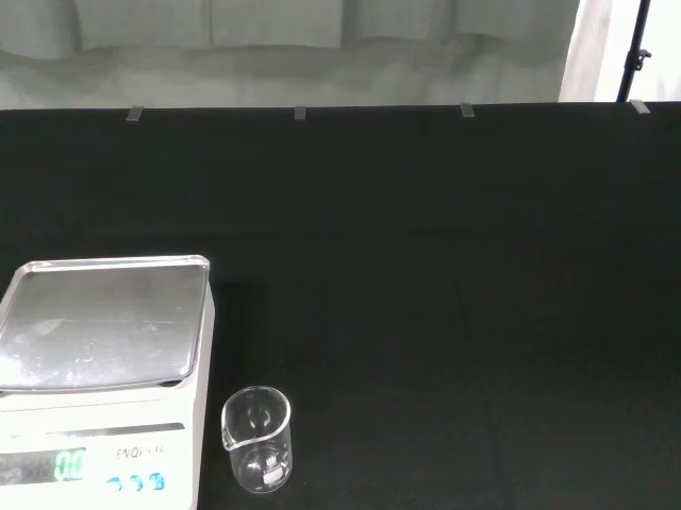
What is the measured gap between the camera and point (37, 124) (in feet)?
3.247

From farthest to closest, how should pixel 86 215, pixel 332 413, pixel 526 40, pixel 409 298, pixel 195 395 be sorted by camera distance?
pixel 526 40 > pixel 86 215 > pixel 409 298 > pixel 332 413 > pixel 195 395

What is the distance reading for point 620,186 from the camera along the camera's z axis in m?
0.876

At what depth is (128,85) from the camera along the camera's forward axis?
113.6 centimetres

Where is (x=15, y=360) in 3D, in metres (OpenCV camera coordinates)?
(-0.274, 0.088, 0.548)

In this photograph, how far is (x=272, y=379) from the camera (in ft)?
2.041

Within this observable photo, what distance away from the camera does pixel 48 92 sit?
3.741 ft

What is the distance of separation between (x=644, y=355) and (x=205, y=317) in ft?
1.413

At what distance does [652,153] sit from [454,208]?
32.9 cm

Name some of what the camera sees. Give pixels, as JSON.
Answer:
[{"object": "beaker", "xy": [256, 438]}]

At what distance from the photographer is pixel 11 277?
0.730 m

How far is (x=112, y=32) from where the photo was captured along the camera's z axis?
3.511ft

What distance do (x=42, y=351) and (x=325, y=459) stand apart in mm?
258

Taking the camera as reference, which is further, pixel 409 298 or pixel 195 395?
pixel 409 298

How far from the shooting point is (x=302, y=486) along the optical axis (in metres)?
0.539

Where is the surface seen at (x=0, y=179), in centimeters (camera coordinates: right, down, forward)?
(-45.9, -10.4, 88.0)

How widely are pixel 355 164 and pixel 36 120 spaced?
499 mm

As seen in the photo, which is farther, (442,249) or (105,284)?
(442,249)
